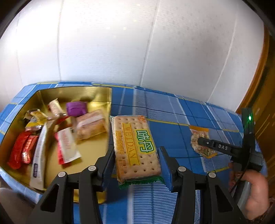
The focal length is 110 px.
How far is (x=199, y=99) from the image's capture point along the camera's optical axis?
1.526ft

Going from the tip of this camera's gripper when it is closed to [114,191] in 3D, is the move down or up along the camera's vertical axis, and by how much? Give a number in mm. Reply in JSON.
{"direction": "down", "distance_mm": 80}

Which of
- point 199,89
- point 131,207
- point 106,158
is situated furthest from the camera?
point 199,89

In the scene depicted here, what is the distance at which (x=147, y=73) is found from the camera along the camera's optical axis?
442 mm

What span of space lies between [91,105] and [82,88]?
0.231 feet

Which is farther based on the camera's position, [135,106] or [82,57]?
[82,57]

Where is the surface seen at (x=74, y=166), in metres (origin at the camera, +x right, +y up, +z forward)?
(-0.115, -0.089, 0.159)

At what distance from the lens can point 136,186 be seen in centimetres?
15.0

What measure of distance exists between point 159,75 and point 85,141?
1.336 ft

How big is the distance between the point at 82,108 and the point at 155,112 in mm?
206

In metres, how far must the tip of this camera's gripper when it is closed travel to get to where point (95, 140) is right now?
0.119

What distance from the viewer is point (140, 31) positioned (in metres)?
0.315

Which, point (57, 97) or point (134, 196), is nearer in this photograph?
point (134, 196)

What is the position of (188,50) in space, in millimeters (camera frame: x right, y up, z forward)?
(236, 305, 354)

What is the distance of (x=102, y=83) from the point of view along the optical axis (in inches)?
16.86

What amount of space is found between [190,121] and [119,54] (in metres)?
0.379

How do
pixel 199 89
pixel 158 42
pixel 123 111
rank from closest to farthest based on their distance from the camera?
1. pixel 123 111
2. pixel 158 42
3. pixel 199 89

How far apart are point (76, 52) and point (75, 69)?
8.9 cm

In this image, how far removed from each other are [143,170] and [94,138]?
154 mm

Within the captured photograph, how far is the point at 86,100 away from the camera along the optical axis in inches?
12.25

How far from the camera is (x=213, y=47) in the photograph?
318mm

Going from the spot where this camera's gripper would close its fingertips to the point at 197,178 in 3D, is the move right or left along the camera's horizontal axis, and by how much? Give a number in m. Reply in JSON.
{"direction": "right", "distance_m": 0.050}

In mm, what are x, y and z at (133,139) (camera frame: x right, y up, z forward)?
(-2, -23, 118)

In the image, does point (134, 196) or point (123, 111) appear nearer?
point (134, 196)

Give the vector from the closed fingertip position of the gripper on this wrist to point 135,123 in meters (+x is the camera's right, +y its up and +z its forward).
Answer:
(0.001, 0.029, 0.003)

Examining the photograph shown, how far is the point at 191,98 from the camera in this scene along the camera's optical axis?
449 mm

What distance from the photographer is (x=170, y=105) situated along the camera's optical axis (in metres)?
0.366
